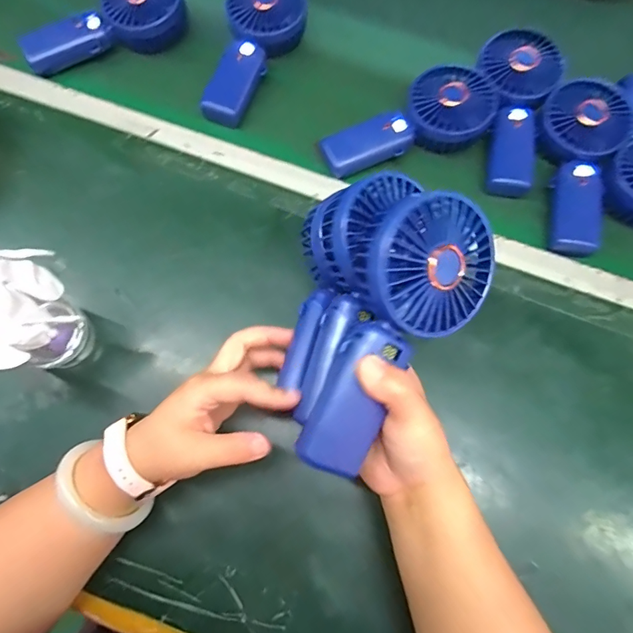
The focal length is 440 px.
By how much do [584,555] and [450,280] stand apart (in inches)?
10.60

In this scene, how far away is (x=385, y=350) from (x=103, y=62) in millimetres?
485

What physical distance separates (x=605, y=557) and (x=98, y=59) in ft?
2.297

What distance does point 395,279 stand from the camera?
25.3 centimetres

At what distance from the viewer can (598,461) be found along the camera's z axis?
1.222 feet

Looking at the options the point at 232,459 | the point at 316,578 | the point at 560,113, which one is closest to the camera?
the point at 232,459

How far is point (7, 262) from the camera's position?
30.8cm

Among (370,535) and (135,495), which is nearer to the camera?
(135,495)

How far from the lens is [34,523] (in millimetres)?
308

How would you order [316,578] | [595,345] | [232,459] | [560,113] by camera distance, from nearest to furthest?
[232,459], [316,578], [595,345], [560,113]

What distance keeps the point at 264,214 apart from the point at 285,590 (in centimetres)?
33.5

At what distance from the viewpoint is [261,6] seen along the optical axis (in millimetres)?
478

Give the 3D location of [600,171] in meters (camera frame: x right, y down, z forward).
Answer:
(0.279, -0.142, 0.431)

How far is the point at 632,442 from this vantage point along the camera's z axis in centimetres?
37.3

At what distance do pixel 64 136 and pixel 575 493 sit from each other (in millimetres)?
597

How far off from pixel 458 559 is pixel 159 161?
17.39 inches

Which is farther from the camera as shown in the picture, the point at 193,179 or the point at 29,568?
the point at 193,179

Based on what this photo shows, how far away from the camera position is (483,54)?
465mm

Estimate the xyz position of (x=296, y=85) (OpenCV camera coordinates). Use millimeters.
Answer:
(-26, -291, 551)

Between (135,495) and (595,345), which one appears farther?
(595,345)

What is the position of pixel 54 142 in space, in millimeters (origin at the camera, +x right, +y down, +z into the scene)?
(-275, -182, 460)

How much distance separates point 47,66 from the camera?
0.488m

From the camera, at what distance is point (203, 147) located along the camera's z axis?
470 millimetres
